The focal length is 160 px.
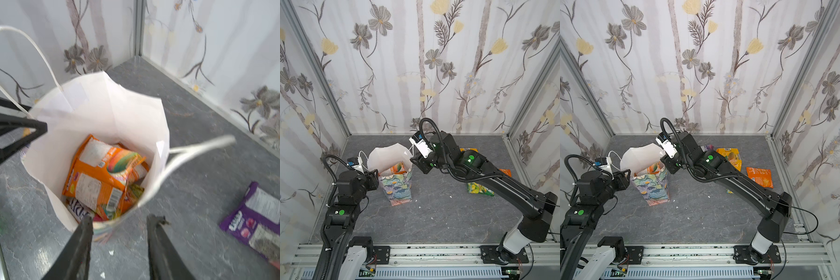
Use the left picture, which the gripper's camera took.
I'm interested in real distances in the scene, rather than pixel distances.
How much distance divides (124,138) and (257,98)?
1.317 ft

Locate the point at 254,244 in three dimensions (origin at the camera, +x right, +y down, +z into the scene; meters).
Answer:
(0.238, 0.208, 0.382)

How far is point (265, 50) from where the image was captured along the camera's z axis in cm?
43.3

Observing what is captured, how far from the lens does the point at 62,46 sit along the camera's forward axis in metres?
0.496

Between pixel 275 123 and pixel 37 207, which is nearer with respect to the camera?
pixel 37 207

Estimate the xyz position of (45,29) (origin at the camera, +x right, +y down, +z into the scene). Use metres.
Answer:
(-0.284, -0.312, 0.432)

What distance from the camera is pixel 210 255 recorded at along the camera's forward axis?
1.236ft

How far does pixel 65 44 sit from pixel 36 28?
0.316ft

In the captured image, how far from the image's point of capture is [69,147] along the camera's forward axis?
311 mm

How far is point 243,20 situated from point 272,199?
41.1cm

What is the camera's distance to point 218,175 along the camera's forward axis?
46.6cm

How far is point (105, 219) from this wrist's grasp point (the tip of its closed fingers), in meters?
0.186

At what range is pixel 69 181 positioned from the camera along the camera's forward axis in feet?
1.024

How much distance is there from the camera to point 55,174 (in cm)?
28.4

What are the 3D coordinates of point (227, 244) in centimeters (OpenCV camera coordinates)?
(18.9, 21.6, 39.1)

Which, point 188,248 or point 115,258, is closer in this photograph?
point 115,258

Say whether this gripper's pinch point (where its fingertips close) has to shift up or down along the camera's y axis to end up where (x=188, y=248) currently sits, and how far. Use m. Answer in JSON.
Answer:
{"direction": "down", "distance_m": 0.178}

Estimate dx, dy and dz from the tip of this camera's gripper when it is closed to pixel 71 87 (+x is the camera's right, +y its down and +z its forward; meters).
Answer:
(-0.100, -0.131, 0.154)

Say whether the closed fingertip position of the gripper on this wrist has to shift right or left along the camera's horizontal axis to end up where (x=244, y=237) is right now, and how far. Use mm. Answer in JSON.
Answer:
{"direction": "right", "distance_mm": 236}

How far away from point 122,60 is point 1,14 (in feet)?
1.519

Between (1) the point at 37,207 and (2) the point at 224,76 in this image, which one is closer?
(1) the point at 37,207

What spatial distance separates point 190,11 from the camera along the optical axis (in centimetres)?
50.0

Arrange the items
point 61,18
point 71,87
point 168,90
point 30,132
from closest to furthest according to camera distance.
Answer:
point 30,132
point 71,87
point 61,18
point 168,90

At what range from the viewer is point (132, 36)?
67.3cm

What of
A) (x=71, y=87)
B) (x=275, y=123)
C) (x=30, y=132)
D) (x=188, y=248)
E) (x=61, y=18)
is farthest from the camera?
(x=275, y=123)

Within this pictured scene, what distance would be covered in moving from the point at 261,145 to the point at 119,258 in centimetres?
49.0

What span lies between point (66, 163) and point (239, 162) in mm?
463
